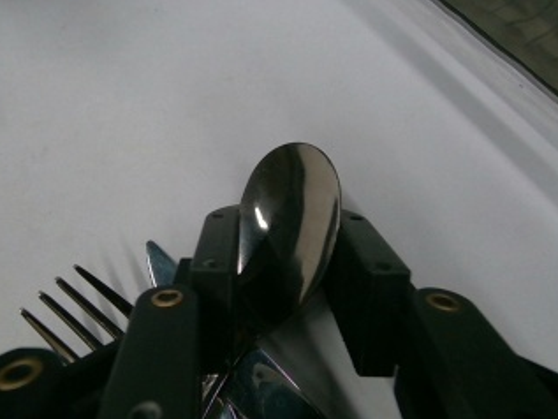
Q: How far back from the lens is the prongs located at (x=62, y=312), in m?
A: Somewhere near 0.104 meters.
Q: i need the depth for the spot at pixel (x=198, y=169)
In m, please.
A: I'd estimate 0.125 meters.
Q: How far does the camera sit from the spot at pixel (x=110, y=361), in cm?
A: The spot at pixel (x=110, y=361) sits about 6.0 centimeters away.
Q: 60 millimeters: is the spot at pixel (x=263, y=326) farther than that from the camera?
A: yes
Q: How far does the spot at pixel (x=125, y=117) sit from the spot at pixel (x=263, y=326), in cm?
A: Around 9.4 centimeters, point to point.
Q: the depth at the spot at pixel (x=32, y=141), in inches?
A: The spot at pixel (x=32, y=141) sits about 5.1 inches away.
